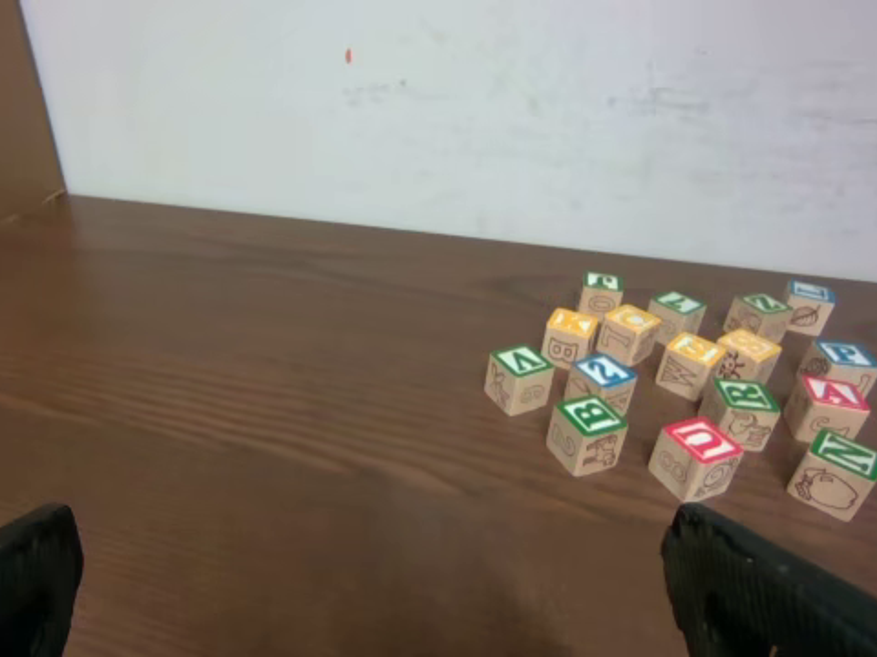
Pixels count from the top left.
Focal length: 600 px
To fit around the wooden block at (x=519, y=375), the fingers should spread 0.039 m.
